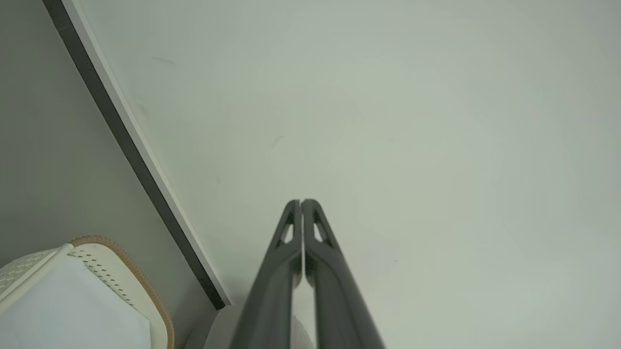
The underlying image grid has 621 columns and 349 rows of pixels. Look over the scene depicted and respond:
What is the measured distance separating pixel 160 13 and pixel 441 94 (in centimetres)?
55.0

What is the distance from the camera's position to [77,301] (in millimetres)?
373

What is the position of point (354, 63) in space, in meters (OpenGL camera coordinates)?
(0.081, 0.206, -0.507)

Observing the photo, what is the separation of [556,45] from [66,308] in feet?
3.040

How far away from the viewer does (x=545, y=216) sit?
2.091ft

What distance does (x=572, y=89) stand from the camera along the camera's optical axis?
51.3cm

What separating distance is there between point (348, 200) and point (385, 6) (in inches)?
15.48

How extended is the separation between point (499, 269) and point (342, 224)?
1.481 ft

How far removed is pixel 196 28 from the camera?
19.23 inches

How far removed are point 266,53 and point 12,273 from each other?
19.47 inches

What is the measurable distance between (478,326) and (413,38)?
0.862 meters

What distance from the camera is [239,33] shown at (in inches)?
19.29

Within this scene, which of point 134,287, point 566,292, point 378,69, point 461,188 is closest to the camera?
point 134,287

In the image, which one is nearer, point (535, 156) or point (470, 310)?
point (535, 156)

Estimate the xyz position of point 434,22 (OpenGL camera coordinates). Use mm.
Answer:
(214, 263, -473)

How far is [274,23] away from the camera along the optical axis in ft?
1.579

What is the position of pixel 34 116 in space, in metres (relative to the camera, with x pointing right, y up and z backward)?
(-0.480, 0.102, -0.421)

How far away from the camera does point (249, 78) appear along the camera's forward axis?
0.525 m

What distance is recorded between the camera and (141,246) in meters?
0.606

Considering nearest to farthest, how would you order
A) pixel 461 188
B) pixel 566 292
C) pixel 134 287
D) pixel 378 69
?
pixel 134 287 → pixel 378 69 → pixel 461 188 → pixel 566 292

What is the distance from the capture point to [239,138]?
0.583 m

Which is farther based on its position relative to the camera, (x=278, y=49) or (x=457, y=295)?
(x=457, y=295)

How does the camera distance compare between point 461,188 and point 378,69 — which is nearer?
point 378,69
